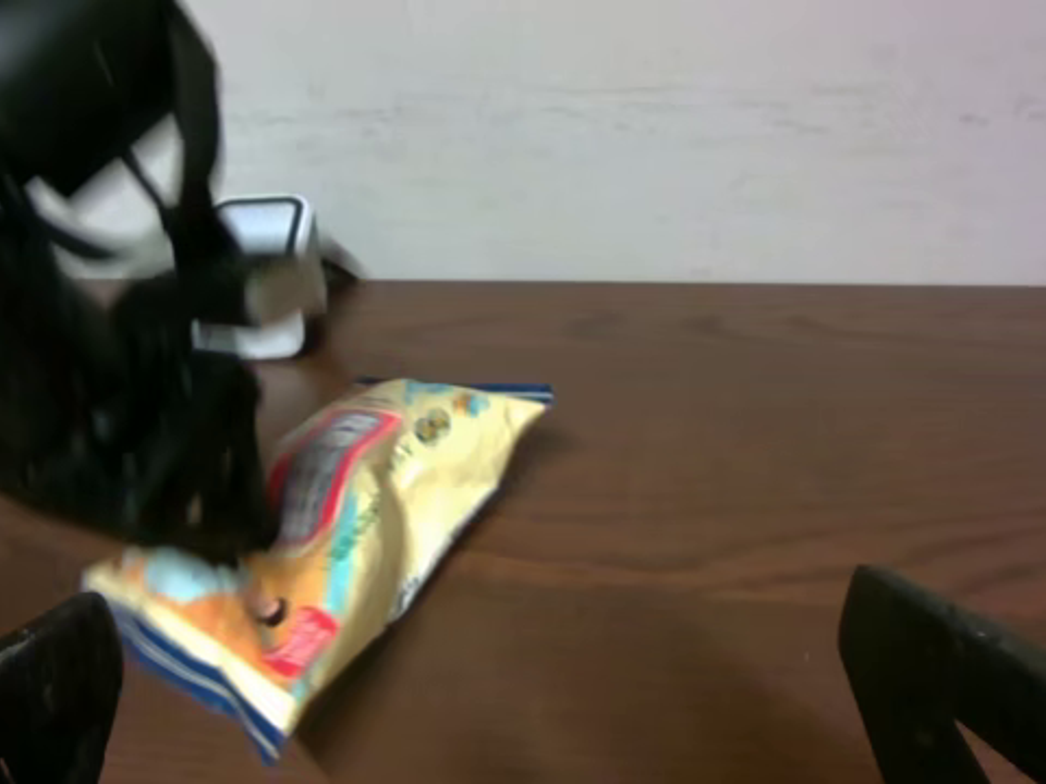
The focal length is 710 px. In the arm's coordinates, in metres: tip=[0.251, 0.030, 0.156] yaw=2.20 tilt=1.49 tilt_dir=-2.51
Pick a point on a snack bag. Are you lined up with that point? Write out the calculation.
Snack bag: pixel (249, 630)
Where the gripper would land, going straight down: below the image
Offset right in the image ≈ -0.083 m
Offset up in the image ≈ 0.111 m
Image right, in the arm's axes = (cos(yaw), sin(yaw)) = (cos(2.20), sin(2.20)) = (-0.589, 0.808)
Image up, in the arm's axes = (-sin(yaw), cos(yaw)) = (-0.808, -0.589)
Move = offset right · image right + offset up · image up = -0.083 · (-0.589, 0.808) + 0.111 · (-0.808, -0.589) = (-0.041, -0.132) m
New position = tip + move = (0.251, 0.030) + (-0.041, -0.132) = (0.210, -0.102) m
Distance to move = √((-0.041)² + (-0.132)²) = 0.138 m
Lined up (within 0.02 m)? 0.138 ≥ 0.02, so no
